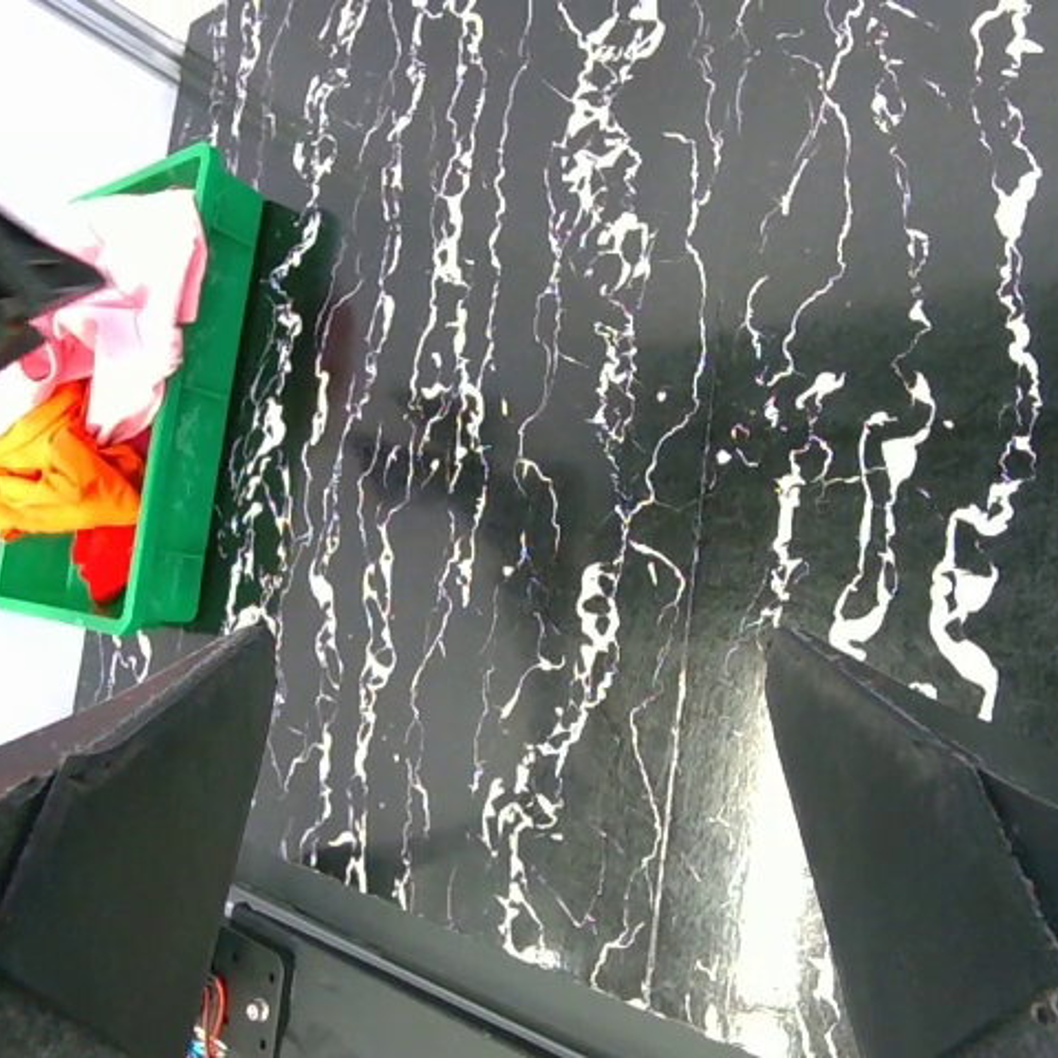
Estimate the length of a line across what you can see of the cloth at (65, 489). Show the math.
Actual size: about 9.3 cm
Edges: (16, 425), (92, 525)
Size in the image = sqrt((92 - 16)^2 + (525 - 425)^2) = 126 px
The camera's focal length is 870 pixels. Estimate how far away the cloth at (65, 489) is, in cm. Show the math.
Depth = focal length * actual size / size in the image = 870 * 9.3 / 126 = 64.2 cm
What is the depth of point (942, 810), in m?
0.09
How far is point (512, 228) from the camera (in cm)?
51.4
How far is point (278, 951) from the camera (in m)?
0.53
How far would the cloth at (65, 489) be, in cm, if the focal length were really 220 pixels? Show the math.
Depth = focal length * actual size / size in the image = 220 * 9.3 / 126 = 16.2 cm
